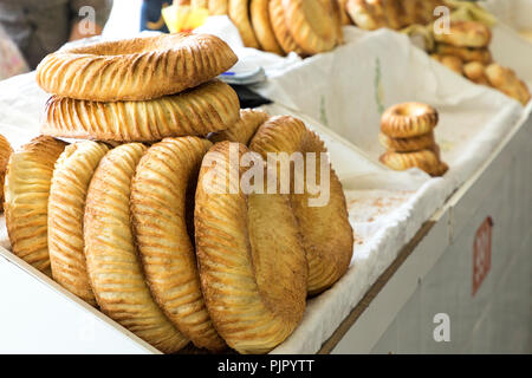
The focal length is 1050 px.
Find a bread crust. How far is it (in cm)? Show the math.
Location: (173, 234)
Edge pixels: (161, 142), (196, 345)
Span in the image = sqrt((196 - 161)^2 + (345 - 142)^2) = 206 px
Actual span ≈ 22.9 cm
Depth = focal length * actual span / span in the image = 1050 * 22.9 / 206 = 116.7 cm
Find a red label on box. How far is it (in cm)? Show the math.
Location: (481, 253)
Edge pixels: (473, 295), (488, 216)
Span in the image = sqrt((488 - 473)^2 + (295 - 216)^2) = 80 px
Actual span ≈ 15.5 cm
Depth = focal length * actual span / span in the image = 1050 * 15.5 / 80 = 203.4 cm
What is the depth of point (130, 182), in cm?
117.9
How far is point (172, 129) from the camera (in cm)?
122.2
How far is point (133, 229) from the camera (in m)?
1.168
